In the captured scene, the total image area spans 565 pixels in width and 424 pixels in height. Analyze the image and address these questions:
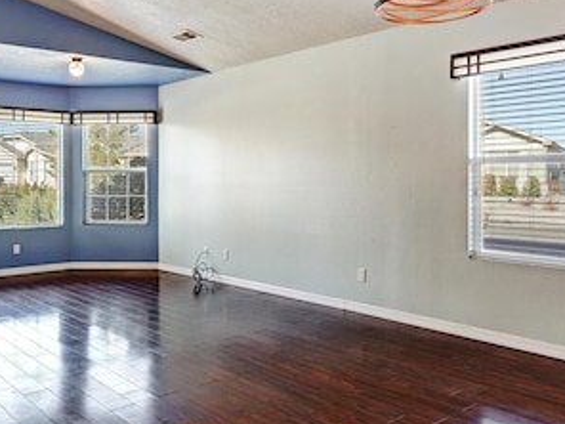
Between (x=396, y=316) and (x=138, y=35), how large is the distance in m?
3.90

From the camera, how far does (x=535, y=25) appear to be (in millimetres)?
4179

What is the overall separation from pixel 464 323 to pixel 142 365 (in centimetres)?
248

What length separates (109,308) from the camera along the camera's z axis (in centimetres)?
562

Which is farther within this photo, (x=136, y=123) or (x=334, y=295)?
(x=136, y=123)

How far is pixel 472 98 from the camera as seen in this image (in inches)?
180

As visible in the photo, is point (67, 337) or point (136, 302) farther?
point (136, 302)

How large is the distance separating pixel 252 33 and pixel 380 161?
1.80 m

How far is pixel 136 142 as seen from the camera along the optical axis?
7898 millimetres

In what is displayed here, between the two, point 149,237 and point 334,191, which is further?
point 149,237

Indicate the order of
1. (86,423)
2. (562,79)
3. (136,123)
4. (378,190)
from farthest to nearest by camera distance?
(136,123) → (378,190) → (562,79) → (86,423)

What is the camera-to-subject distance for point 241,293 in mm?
6394

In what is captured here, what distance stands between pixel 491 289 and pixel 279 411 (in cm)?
209

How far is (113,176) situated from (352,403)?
5508 millimetres

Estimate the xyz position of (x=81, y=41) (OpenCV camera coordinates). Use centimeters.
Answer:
(-207, -176, 594)

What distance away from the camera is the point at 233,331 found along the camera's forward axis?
4.85 m

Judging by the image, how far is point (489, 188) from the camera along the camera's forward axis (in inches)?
178

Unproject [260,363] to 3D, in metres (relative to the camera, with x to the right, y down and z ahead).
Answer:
(-0.15, 1.02, 4.05)

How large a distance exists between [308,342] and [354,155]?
1.83m

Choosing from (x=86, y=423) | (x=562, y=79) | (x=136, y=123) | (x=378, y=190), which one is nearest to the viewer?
(x=86, y=423)

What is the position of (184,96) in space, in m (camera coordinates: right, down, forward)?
(-1.25, -1.47, 7.39)

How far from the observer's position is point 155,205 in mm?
7857

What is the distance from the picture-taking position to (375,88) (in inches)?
206
